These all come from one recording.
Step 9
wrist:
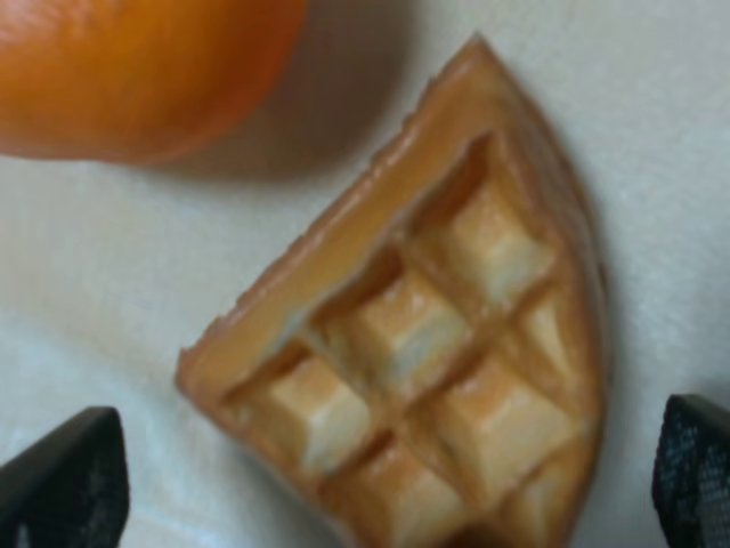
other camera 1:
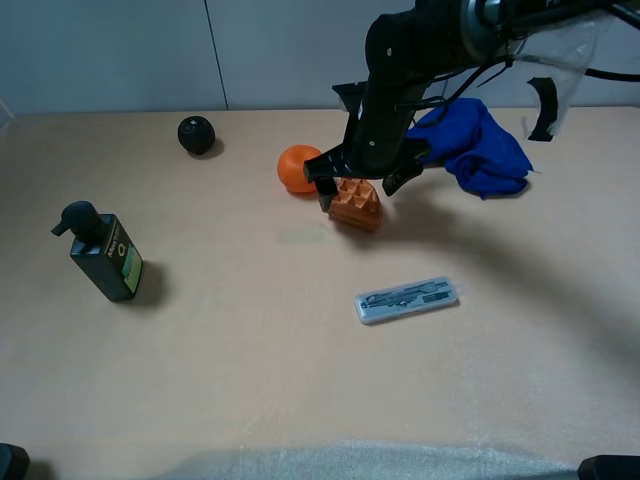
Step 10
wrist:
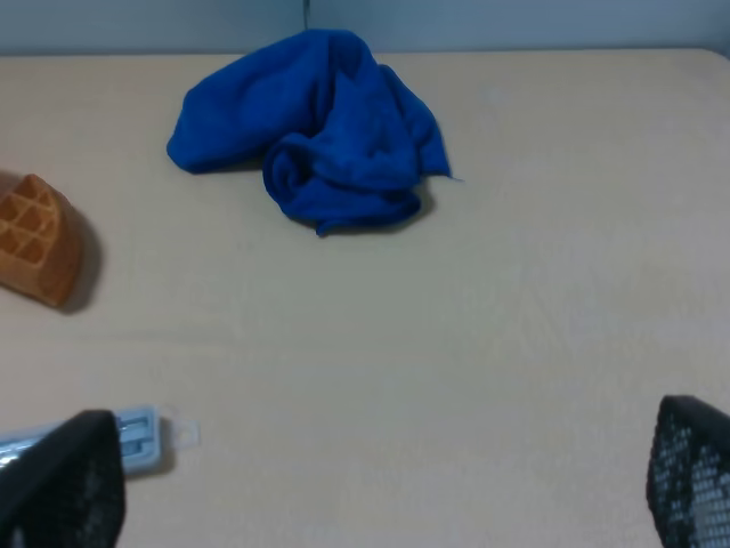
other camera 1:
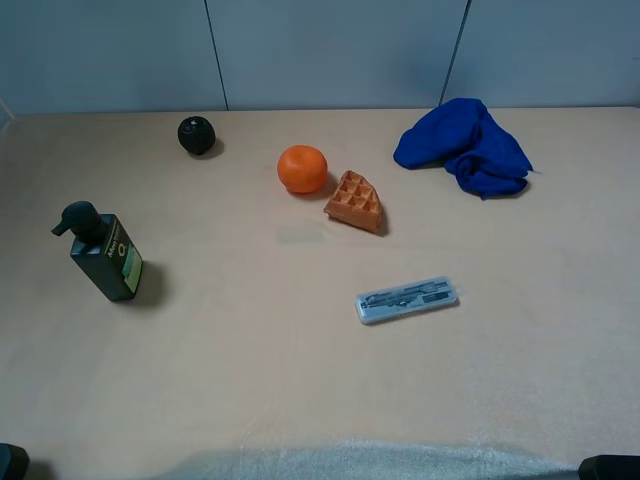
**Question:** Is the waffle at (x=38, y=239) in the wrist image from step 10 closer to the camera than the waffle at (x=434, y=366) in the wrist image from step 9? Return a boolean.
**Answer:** false

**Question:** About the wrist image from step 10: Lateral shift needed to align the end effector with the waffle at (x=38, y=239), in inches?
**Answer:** 8.1 left

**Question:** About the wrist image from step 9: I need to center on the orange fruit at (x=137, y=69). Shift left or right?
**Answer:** left

